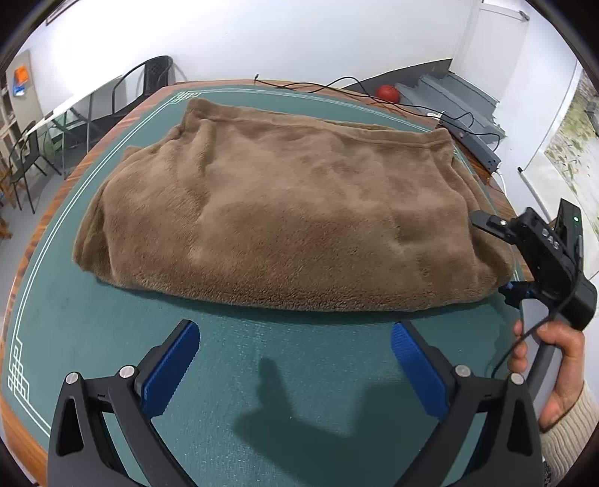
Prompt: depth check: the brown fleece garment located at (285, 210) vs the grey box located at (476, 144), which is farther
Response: The grey box is the farther one.

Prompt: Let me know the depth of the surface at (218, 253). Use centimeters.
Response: It's about 15 cm away.

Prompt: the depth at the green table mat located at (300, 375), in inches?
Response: 6 in, roughly.

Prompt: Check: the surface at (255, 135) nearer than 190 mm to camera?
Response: no

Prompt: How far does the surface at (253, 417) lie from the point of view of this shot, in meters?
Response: It's roughly 0.13 m from the lens.

